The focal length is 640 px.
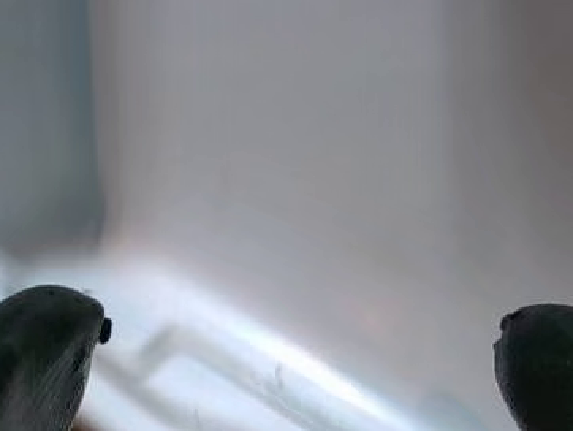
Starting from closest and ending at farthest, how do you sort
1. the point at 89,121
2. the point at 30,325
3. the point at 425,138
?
the point at 30,325, the point at 425,138, the point at 89,121

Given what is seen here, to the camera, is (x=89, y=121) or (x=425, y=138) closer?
(x=425, y=138)

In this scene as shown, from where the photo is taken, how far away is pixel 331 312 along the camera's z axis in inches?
7.15

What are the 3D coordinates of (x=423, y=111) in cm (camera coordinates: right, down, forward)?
(3.0, -2.2, 14.3)

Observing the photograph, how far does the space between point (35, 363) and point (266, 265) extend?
124 mm

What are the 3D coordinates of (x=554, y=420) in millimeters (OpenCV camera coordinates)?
(36, 28, 87)

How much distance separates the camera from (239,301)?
0.202m

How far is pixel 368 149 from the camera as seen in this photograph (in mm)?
156

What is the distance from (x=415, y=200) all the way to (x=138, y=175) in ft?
0.393

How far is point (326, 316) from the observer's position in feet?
0.602

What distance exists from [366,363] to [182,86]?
0.101 meters

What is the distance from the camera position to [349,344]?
0.589ft

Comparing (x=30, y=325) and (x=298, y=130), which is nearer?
(x=30, y=325)

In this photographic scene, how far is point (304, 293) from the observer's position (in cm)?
18.7

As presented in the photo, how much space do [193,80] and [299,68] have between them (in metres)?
0.045

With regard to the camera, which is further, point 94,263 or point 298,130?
point 94,263

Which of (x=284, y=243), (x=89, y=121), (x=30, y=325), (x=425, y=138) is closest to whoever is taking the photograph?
(x=30, y=325)

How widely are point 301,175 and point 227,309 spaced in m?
0.054

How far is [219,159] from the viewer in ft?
0.652

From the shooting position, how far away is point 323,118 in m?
0.163

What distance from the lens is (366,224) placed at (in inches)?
6.43

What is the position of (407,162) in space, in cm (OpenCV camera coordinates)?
(2.7, -1.2, 15.0)

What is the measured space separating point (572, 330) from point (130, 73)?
17.4cm
